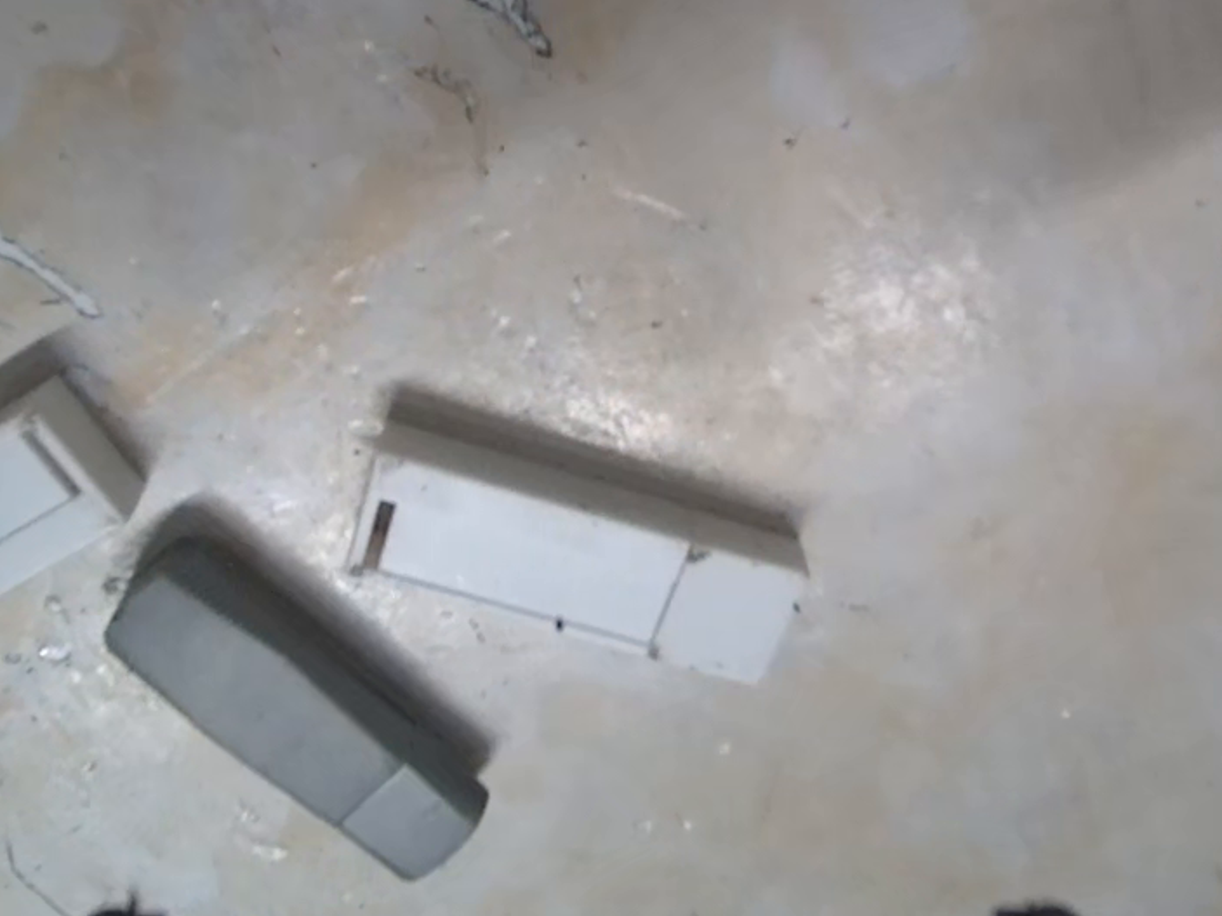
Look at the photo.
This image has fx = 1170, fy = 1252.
1. Longest visible extent of the grey flash drive? Tell me briefly.
Looks like 5.6 cm.
2. Estimate the grey flash drive's real width, not how big it looks in the image. Tell me briefly.
Maybe 2.0 cm.
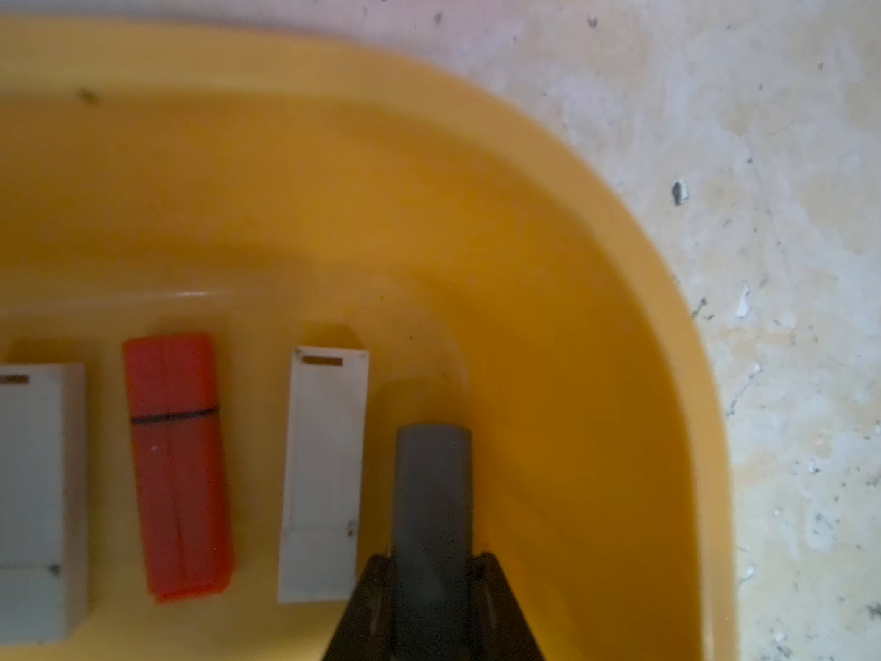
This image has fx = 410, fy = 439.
3. Longest visible extent of the orange drive at x=178, y=468? Tell me briefly.
Looks like 5.5 cm.
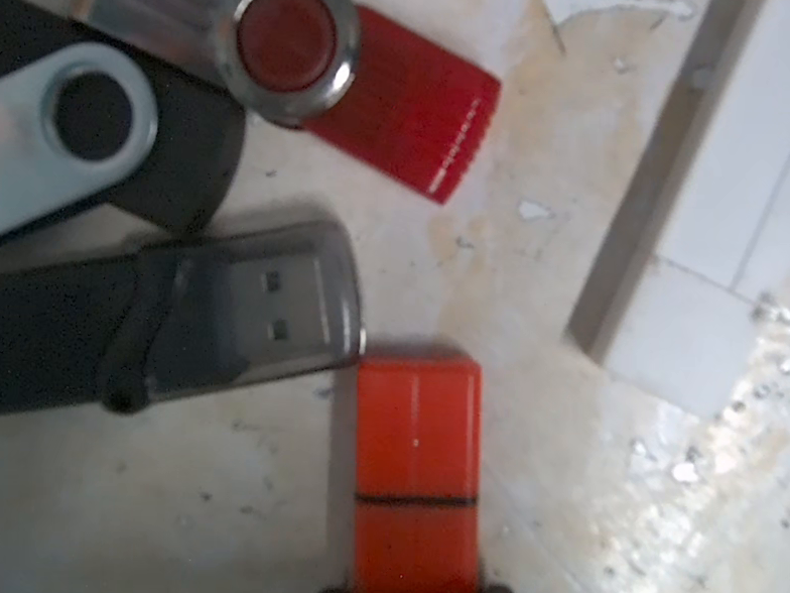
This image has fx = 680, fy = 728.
4. Longest visible extent of the translucent cap? Tell me briefly.
Looks like 2.4 cm.
